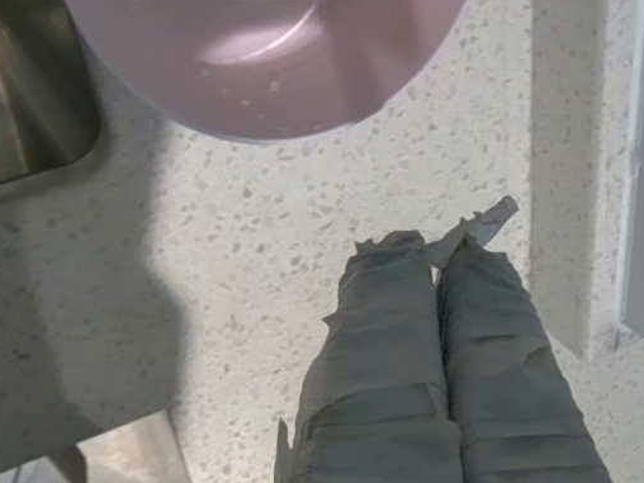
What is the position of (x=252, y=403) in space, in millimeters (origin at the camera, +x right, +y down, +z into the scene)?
(-29, 67, 333)

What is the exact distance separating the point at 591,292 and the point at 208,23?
18.4cm

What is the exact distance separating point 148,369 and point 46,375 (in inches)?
1.44

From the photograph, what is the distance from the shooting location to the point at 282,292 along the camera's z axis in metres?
0.318

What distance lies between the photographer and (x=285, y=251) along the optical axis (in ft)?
1.022

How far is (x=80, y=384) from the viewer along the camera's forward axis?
29.8 cm

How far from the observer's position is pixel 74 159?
27.3 centimetres

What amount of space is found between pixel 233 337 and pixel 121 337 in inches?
1.71

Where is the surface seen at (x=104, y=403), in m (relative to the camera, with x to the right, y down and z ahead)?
(-0.081, 0.061, 0.305)

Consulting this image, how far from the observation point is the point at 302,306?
324mm

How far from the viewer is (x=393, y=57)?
0.254 m

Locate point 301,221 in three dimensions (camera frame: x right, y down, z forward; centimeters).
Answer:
(-0.8, -0.7, 30.9)

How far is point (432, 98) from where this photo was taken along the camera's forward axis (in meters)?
0.312

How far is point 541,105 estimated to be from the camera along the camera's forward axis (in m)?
0.323

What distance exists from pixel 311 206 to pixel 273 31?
0.220 feet

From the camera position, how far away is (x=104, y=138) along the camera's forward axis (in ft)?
0.889

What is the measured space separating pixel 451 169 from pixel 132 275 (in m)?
0.130
